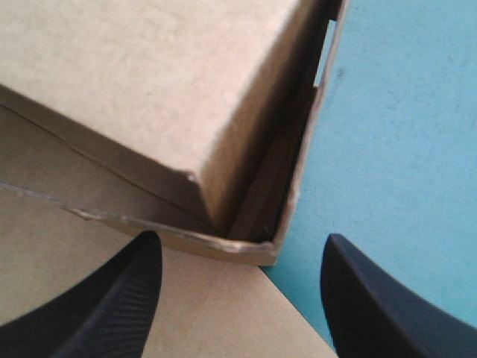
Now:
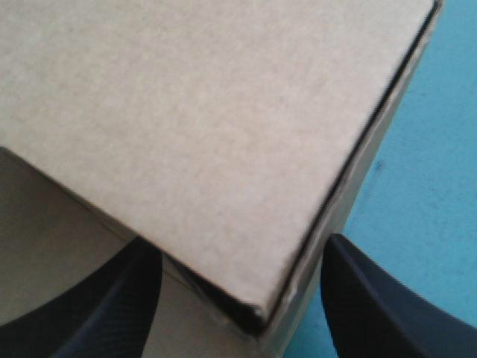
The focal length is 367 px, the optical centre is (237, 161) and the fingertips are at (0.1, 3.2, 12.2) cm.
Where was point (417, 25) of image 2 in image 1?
out of view
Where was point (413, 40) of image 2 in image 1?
out of view
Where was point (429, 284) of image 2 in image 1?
[385, 179]
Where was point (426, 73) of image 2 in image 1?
out of view
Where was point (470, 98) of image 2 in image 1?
out of view
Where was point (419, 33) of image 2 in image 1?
out of view
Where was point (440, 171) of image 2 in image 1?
[398, 74]
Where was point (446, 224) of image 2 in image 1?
[402, 123]
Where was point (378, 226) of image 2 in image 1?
[339, 131]
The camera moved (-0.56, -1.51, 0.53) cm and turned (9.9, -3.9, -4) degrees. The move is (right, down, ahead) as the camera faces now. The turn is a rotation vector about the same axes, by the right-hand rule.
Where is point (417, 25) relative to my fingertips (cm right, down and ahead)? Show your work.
In image 1: out of view, so can't triangulate
Estimated depth: about 10.6 cm
Right of the camera = (x - centre x) * depth / focal length = (417 - 237) * 10.6 / 367 = 5.2 cm
Down from the camera = (y - centre y) * depth / focal length = (25 - 161) * 10.6 / 367 = -3.9 cm
From the fingertips = (right, down, depth) - fingertips = (5.2, -3.9, 10.6) - (0.1, 3.2, 12.2) = (5.1, -7.1, -1.6) cm
Would the fingertips close on that exact spot? no
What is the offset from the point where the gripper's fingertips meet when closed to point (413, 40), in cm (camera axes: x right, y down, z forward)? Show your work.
In image 1: out of view, so can't triangulate
Estimated depth: about 10.4 cm
Right of the camera = (x - centre x) * depth / focal length = (413 - 237) * 10.4 / 367 = 5.0 cm
Down from the camera = (y - centre y) * depth / focal length = (40 - 161) * 10.4 / 367 = -3.4 cm
From the fingertips = (right, down, depth) - fingertips = (5.0, -3.4, 10.4) - (0.1, 3.2, 12.2) = (4.9, -6.6, -1.8) cm
Would the fingertips close on that exact spot? no
